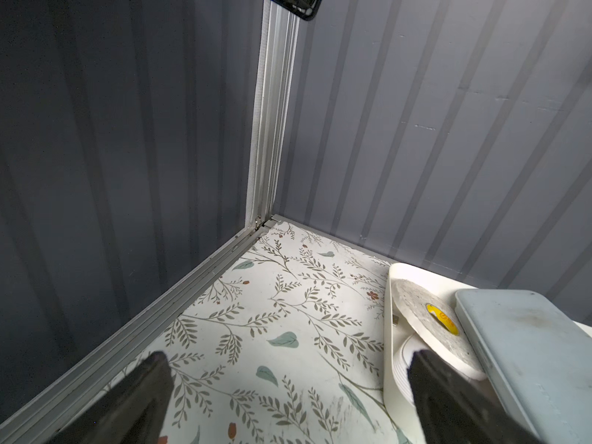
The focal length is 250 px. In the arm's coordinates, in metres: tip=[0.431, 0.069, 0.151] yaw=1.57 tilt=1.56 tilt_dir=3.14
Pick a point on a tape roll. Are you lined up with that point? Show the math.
Tape roll: pixel (430, 316)
Going straight down, the gripper lands: below the image
Offset right in the image ≈ 0.165 m
Offset up in the image ≈ 0.128 m
Image right, in the arm's axes = (cos(yaw), sin(yaw)) = (cos(1.57), sin(1.57)) = (0.001, 1.000)
Image up, in the arm's axes = (-sin(yaw), cos(yaw)) = (-1.000, 0.001)
Move = offset right × image right + offset up × image up = 0.165 × (0.001, 1.000) + 0.128 × (-1.000, 0.001) = (-0.128, 0.165) m
Goal = tip + move = (0.431, 0.069) + (-0.128, 0.165) = (0.303, 0.234) m
Length of the move = √((-0.128)² + 0.165²) = 0.209 m
Lined up (within 0.02 m)? 0.209 ≥ 0.02, so no
